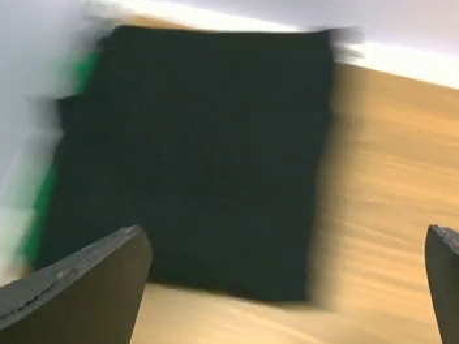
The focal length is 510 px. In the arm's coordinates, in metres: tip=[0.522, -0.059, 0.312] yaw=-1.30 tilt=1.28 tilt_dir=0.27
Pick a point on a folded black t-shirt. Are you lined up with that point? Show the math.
Folded black t-shirt: pixel (200, 150)
Where the gripper would land if it went straight down: (299, 336)
Gap right in the picture: about -0.091 m
Gap up in the picture: about 0.164 m
Picture right, in the arm's axes = (cos(yaw), sin(yaw)) = (cos(-1.30), sin(-1.30)) = (0.267, -0.964)
Picture up, in the arm's axes = (-sin(yaw), cos(yaw)) = (0.964, 0.267)
Move = gap right * picture right + gap up * picture up = -0.091 * (0.267, -0.964) + 0.164 * (0.964, 0.267) = (0.134, 0.132) m
Target = tip + move = (0.522, -0.059) + (0.134, 0.132) = (0.656, 0.073) m
Distance to move = sqrt(0.134^2 + 0.132^2) = 0.188 m
Lined up (within 0.02 m)? 0.188 >= 0.02, so no
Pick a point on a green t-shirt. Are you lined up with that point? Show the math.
Green t-shirt: pixel (82, 77)
Where the gripper would land if it went straight down: (299, 336)
Gap right in the picture: about -0.213 m
Gap up in the picture: about 0.243 m
Picture right, in the arm's axes = (cos(yaw), sin(yaw)) = (cos(-1.30), sin(-1.30)) = (0.267, -0.964)
Picture up, in the arm's axes = (-sin(yaw), cos(yaw)) = (0.964, 0.267)
Move = gap right * picture right + gap up * picture up = -0.213 * (0.267, -0.964) + 0.243 * (0.964, 0.267) = (0.177, 0.270) m
Target = tip + move = (0.522, -0.059) + (0.177, 0.270) = (0.699, 0.211) m
Distance to move = sqrt(0.177^2 + 0.270^2) = 0.323 m
Lined up (within 0.02 m)? 0.323 >= 0.02, so no
